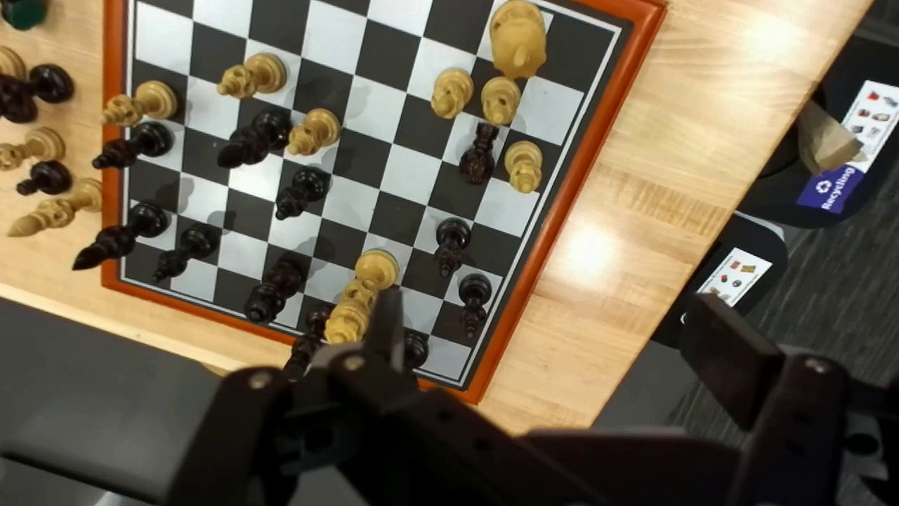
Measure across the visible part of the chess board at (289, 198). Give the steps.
Actual size ≈ 38.5 cm
Opposite edges: (106, 197), (573, 201)
Size in the image = √((573 - 106)² + (201 - 197)²) = 467 px
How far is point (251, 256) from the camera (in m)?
0.44
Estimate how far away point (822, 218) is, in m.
0.87
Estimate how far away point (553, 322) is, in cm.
46.6
